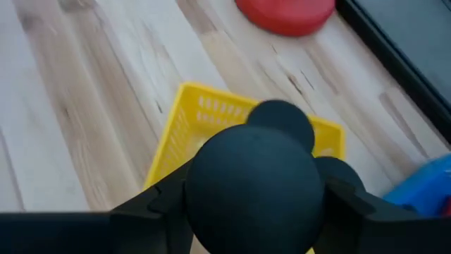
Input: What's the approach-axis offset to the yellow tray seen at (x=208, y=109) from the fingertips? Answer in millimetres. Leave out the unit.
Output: 113
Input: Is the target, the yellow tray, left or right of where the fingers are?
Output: left
